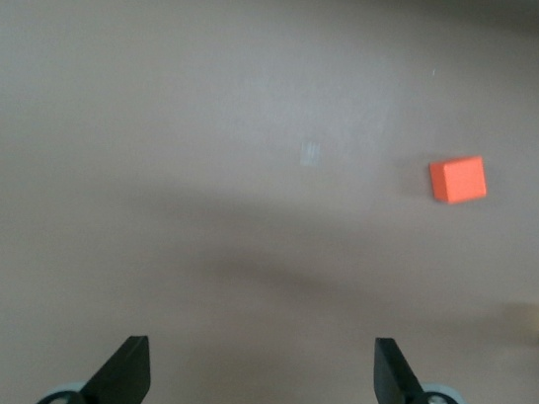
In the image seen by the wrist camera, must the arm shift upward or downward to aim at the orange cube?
Up.
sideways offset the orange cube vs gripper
Right by 22.4 cm.
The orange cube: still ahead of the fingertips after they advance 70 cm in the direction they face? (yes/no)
No.
